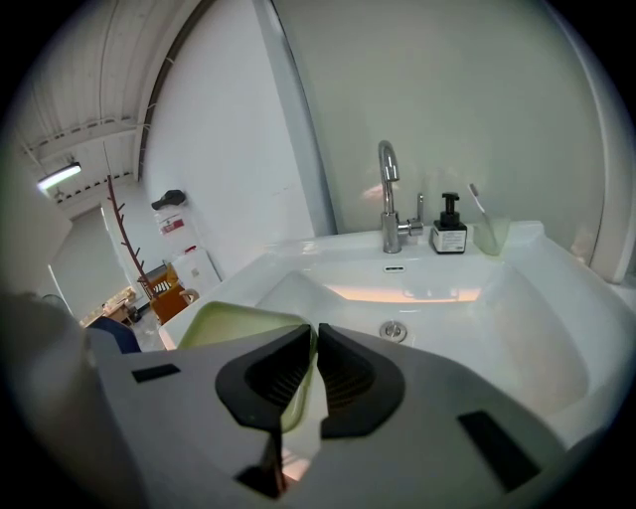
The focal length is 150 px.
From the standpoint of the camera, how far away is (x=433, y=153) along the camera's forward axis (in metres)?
0.36

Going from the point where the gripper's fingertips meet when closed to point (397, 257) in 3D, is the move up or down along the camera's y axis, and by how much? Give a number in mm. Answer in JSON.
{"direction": "up", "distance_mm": 39}

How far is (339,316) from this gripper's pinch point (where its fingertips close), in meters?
0.33

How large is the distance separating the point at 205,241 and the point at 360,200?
1174 millimetres

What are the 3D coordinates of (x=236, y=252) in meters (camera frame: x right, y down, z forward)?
(-0.504, -0.002, 0.853)

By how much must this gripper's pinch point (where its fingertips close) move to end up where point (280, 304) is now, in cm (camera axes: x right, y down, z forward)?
(-9.3, 8.7, 27.5)

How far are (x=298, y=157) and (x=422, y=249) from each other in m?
0.47

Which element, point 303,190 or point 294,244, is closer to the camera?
point 303,190

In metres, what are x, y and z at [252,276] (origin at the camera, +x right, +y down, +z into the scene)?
(-0.218, 0.082, 0.474)

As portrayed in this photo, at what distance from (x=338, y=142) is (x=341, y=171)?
4.38 inches

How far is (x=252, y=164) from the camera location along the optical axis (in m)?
0.52

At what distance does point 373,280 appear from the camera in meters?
0.38

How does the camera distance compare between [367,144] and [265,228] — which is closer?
[367,144]

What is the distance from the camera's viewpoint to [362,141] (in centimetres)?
45.1

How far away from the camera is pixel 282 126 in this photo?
1.319ft

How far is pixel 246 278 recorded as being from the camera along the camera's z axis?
46.7 cm

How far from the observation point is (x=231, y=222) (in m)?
0.75

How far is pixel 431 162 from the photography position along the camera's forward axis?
379 mm

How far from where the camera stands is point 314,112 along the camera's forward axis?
0.46 metres

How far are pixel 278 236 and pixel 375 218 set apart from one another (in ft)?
1.31

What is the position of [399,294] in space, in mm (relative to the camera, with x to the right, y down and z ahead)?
(212, 110, 354)

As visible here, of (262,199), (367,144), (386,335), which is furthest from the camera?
(262,199)

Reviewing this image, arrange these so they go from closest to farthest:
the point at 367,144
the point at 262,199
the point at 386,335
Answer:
the point at 386,335
the point at 367,144
the point at 262,199

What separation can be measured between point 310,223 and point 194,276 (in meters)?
1.10

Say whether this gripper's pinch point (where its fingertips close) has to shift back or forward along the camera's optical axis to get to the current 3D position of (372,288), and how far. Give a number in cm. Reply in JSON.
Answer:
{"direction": "forward", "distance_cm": 27.9}

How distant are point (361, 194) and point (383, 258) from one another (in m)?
0.29

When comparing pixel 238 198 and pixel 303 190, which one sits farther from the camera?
pixel 238 198
